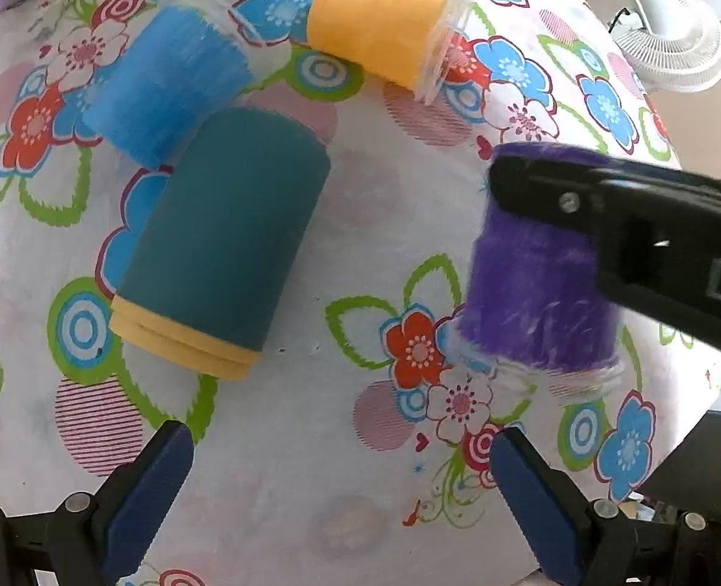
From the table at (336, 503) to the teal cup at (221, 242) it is 144 millimeters.
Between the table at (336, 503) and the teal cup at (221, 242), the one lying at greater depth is the table.
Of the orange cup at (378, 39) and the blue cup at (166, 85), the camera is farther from the orange cup.
